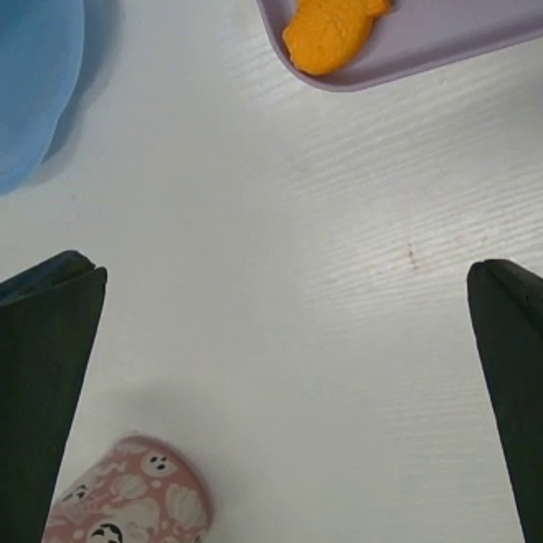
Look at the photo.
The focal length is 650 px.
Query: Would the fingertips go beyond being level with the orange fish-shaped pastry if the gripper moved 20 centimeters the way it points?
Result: Yes
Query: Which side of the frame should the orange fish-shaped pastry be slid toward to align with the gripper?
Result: Left
